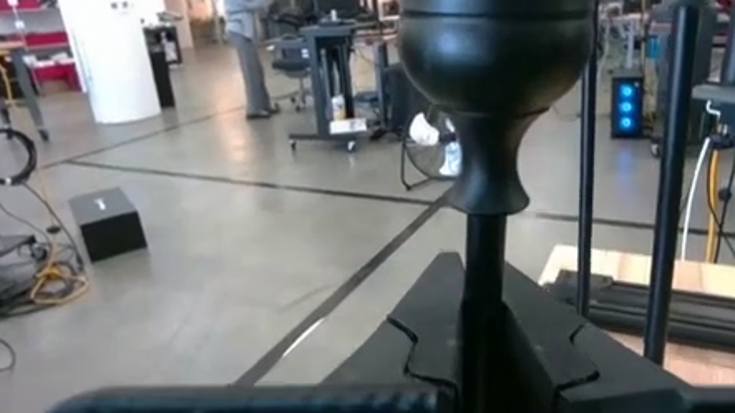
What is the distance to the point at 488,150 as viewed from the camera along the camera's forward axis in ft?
0.263

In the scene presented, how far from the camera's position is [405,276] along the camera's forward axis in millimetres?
2390

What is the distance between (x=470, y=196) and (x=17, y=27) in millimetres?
6570

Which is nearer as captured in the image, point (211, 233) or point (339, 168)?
point (211, 233)

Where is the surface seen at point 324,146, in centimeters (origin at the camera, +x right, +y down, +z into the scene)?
(-33.1, -47.8, 431.1)

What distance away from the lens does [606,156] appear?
3576 mm

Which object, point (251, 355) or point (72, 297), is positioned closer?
point (251, 355)

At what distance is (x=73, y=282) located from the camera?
2.648 metres

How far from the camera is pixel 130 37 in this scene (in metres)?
5.241

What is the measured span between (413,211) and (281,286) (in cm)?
93.4

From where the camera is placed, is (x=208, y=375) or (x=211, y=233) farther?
(x=211, y=233)

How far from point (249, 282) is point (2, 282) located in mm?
1143

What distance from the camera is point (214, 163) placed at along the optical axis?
4.162m

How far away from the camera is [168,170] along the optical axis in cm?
414.4

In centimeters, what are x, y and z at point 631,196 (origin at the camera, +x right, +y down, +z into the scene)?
(150.3, -5.6, 292.3)

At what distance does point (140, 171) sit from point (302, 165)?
1.236m

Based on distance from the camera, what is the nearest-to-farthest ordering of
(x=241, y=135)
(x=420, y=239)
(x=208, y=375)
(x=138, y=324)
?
(x=208, y=375)
(x=138, y=324)
(x=420, y=239)
(x=241, y=135)

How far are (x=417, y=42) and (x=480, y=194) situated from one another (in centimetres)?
2.5

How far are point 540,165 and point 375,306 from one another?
6.176ft

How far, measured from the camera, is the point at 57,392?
193.1cm

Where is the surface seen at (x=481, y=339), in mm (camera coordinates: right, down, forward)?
(18, 21, 86)

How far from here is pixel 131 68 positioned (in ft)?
17.472

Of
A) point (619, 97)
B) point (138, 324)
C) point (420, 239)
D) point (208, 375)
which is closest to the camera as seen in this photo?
point (208, 375)
